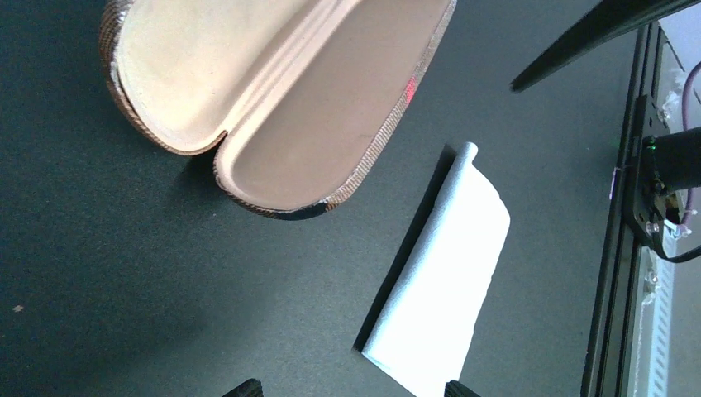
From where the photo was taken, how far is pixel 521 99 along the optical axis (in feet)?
0.95

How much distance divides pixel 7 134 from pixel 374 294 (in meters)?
0.15

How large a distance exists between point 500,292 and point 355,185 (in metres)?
0.16

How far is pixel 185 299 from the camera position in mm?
133

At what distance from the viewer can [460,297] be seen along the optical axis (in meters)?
0.21

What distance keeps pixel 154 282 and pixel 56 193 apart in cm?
4.3

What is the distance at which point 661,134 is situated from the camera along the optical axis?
0.44m

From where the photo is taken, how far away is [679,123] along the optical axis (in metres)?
0.49

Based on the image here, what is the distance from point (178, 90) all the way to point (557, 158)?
0.970ft

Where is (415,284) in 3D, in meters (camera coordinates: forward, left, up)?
(0.184, -0.032, -0.042)

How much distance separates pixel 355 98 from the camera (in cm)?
15.5

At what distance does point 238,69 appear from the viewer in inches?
5.94

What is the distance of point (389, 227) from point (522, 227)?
0.12 m

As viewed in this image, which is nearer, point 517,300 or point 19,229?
point 19,229

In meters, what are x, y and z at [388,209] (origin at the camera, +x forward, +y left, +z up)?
(0.193, -0.019, -0.004)

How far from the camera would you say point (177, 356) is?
0.13m

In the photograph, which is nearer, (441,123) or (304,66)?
(304,66)

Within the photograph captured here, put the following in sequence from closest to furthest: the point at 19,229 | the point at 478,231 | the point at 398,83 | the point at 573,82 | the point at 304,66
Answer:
the point at 19,229
the point at 398,83
the point at 304,66
the point at 478,231
the point at 573,82

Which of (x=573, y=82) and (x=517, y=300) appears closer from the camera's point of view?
(x=517, y=300)

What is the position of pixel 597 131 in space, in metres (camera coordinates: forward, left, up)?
(0.360, -0.246, 0.071)

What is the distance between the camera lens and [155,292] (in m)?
0.13

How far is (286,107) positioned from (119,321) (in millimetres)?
105

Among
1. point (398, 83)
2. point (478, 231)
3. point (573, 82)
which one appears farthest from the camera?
point (573, 82)
